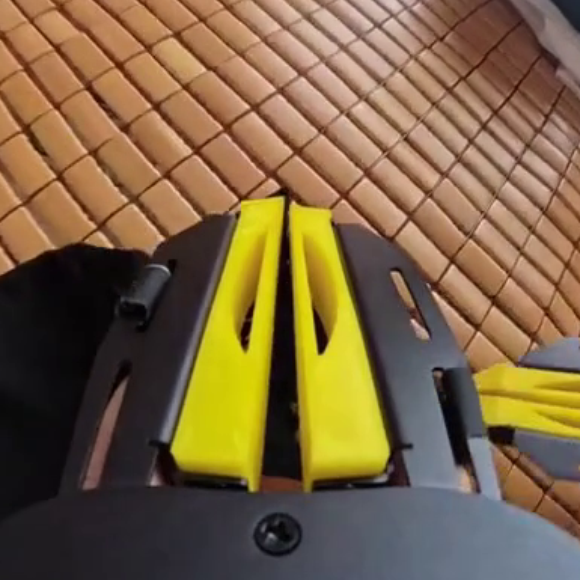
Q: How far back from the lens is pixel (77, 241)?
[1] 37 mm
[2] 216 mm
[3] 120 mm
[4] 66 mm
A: 2
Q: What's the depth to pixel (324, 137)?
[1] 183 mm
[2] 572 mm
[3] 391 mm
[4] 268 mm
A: 4
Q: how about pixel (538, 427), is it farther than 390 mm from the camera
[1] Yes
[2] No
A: 2
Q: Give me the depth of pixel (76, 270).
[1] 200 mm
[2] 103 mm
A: 1
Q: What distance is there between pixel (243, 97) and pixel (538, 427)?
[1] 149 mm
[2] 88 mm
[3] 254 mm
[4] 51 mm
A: 3
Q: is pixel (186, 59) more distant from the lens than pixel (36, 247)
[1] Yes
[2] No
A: 1
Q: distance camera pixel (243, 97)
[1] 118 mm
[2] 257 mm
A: 2
